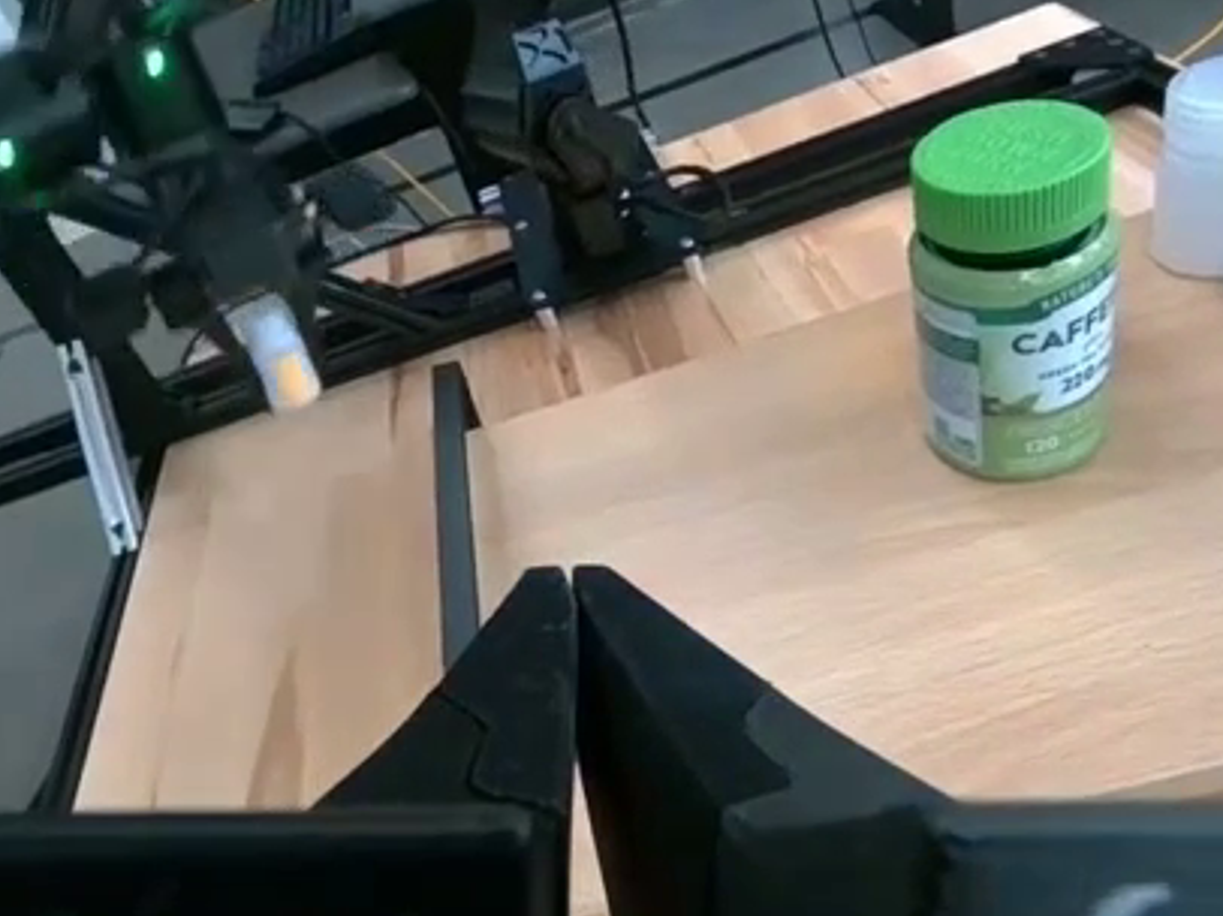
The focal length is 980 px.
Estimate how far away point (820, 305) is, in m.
0.596
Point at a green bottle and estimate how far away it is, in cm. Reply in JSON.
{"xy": [1016, 242], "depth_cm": 23.1}
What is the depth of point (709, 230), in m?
0.671
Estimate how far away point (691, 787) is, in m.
0.063
